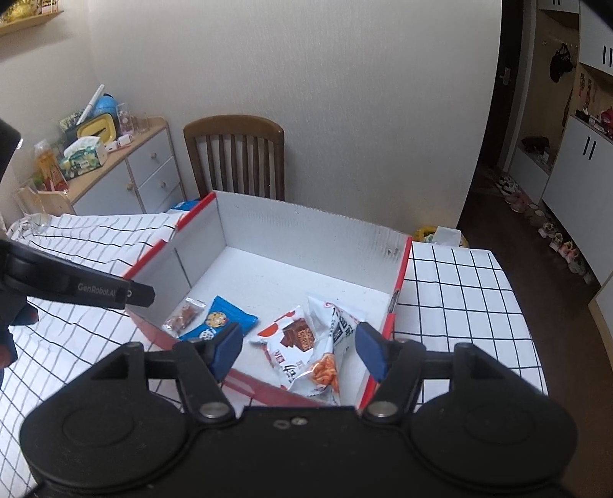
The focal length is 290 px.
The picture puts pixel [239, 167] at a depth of 44 in.
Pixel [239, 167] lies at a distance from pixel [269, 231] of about 32 in.
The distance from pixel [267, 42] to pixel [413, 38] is 20 in.
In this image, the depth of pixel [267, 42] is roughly 30 in.
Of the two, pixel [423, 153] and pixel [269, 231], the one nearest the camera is pixel [269, 231].
